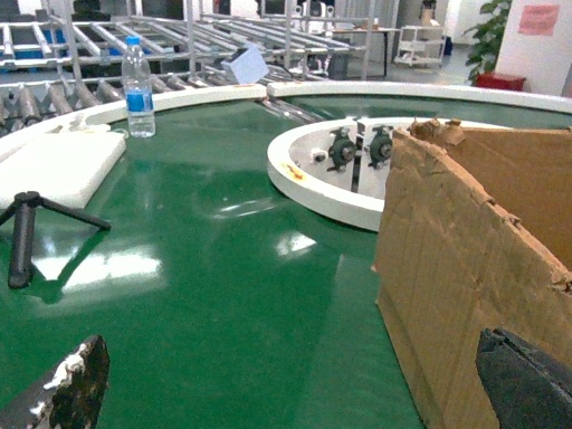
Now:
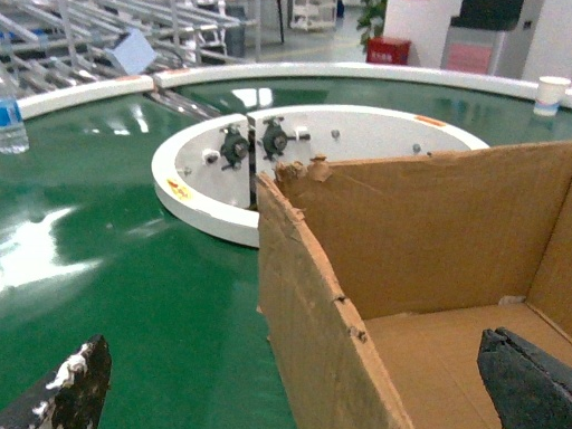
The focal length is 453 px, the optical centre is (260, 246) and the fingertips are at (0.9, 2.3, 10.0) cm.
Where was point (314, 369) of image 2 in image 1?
[446, 290]
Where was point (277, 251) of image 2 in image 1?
[410, 195]
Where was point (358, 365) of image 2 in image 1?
[514, 242]
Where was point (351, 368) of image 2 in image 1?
[502, 252]
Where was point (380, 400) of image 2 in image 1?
[541, 260]
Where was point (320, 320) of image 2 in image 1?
[462, 233]
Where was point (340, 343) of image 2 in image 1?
[488, 239]
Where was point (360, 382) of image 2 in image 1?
[514, 258]
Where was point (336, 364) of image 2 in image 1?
[480, 264]
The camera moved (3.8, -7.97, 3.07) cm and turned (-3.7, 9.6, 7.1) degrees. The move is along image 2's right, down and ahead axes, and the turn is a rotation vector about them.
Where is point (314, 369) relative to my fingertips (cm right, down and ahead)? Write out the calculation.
In image 1: (446, 290)
Lens distortion: small
Without the rotation = (446, 290) rotated by (3.7, -9.6, -7.1) degrees = (364, 242)
Shift in y = 242 − 369 = -127 px
Pixels from centre = 242 − 246 = -4 px
Depth = (focal length × move down − pixels from centre × move ahead) / shift = (453 × (-7.97) − (-4) × 3.07) / (-127) = (-3610.41 − (-12.28)) / (-127) = -3598.13 / (-127) = 28.3 cm
Right of the camera = (x − centre x) × depth / focal length = (314 − 260) × 28.3 / 453 = 3.4 cm
Down from the camera = (y − centre y) × depth / focal length = (369 − 246) × 28.3 / 453 = 7.7 cm
From the fingertips = (right, down, depth) − fingertips = (3.4, 7.7, 28.3) − (0.9, 2.3, 10.0) = (2.5, 5.4, 18.3) cm
Is that point where the fingertips would close? no
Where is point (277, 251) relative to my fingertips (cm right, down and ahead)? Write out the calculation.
In image 1: (410, 195)
Lens distortion: small
Without the rotation = (410, 195) rotated by (3.7, -9.6, -7.1) degrees = (322, 155)
Shift in y = 155 − 251 = -96 px
Pixels from centre = 155 − 246 = -91 px
Depth = (focal length × move down − pixels from centre × move ahead) / shift = (453 × (-7.97) − (-91) × 3.07) / (-96) = (-3610.41 − (-279.37)) / (-96) = -3331.04 / (-96) = 34.7 cm
Right of the camera = (x − centre x) × depth / focal length = (277 − 260) × 34.7 / 453 = 1.3 cm
Down from the camera = (y − centre y) × depth / focal length = (251 − 246) × 34.7 / 453 = 0.4 cm
From the fingertips = (right, down, depth) − fingertips = (1.3, 0.4, 34.7) − (0.9, 2.3, 10.0) = (0.4, -1.9, 24.7) cm
Is that point where the fingertips would close? no
